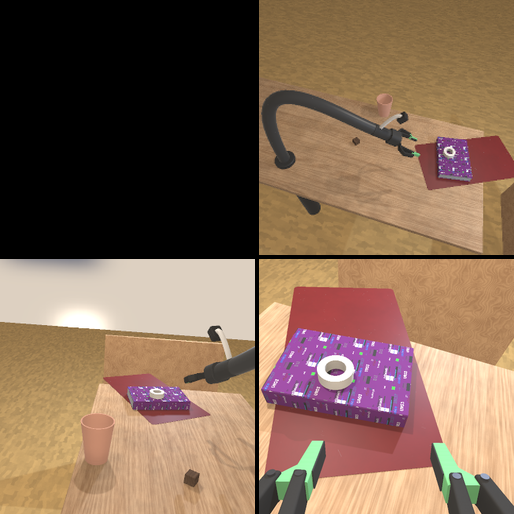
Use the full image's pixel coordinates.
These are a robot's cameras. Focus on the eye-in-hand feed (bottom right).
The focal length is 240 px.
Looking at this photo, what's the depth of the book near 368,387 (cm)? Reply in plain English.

The book near 368,387 is at a depth of 36.2 cm.

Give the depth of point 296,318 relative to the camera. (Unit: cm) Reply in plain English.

The camera sees point 296,318 at a depth of 49.8 cm.

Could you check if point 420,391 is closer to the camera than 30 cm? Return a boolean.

False

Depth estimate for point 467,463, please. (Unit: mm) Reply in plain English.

Measured from the camera, point 467,463 is 342 mm away.

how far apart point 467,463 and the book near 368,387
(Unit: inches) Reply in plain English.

Between point 467,463 and the book near 368,387, the distance is 7.0 in.

